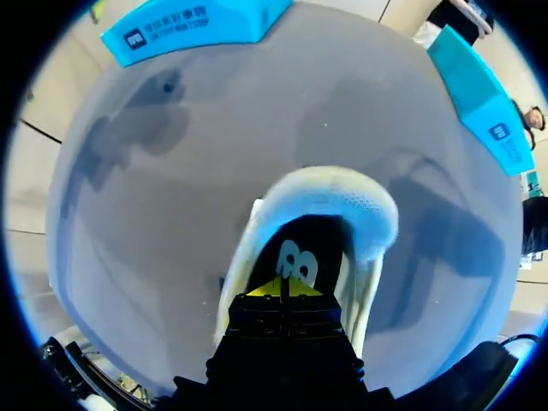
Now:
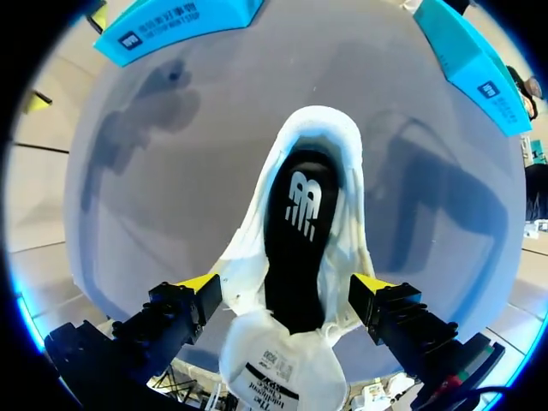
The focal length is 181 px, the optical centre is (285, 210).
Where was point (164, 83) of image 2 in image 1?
[157, 94]
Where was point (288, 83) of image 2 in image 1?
[293, 113]
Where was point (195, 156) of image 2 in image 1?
[176, 189]
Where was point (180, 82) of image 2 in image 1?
[173, 96]
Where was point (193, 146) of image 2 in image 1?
[175, 177]
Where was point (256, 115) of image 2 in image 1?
[251, 148]
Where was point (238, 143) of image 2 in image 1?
[226, 181]
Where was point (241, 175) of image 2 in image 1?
[226, 221]
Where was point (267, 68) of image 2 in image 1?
[271, 93]
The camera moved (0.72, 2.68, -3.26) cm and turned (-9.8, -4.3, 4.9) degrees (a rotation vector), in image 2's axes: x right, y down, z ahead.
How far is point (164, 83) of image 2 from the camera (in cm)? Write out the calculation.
Match in image 1: (157, 94)
Lens distortion: too large to triangulate
Estimated depth: about 19.5 cm
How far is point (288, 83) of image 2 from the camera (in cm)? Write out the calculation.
Match in image 1: (293, 113)
Lens distortion: too large to triangulate
Estimated depth: about 19.3 cm
